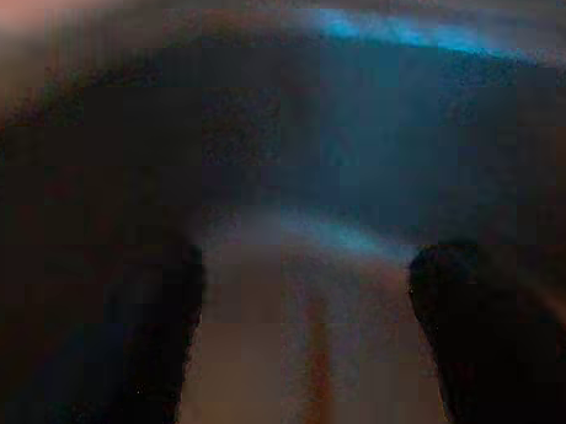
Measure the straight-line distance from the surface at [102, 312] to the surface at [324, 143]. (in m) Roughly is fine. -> 0.26
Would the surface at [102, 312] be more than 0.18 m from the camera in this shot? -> No
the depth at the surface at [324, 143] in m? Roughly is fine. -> 0.32
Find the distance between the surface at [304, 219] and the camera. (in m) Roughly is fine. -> 0.36
